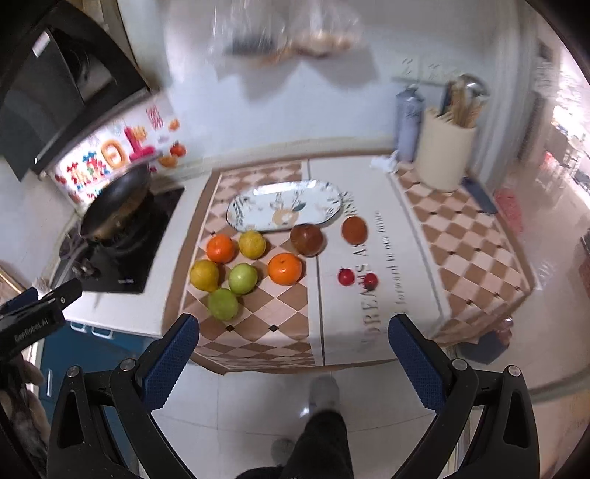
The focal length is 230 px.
Would rotating the camera to the right push the worktop at 155,302 further from the centre of view?
A. no
B. yes
-> B.
From the middle of the image, which direction, left or right, should a sideways sweep go so that it reaches the border having never met the checked cloth at 461,236?
A. right
B. left
-> B.
